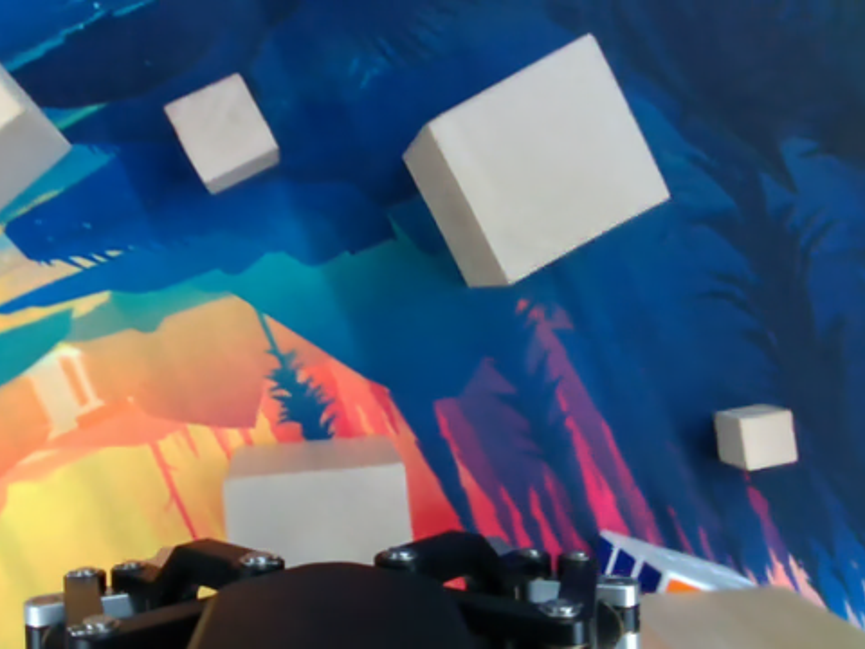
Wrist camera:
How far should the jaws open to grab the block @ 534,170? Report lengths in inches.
2.9 inches
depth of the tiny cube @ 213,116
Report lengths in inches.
11.2 inches
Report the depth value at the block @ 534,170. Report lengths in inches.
10.2 inches
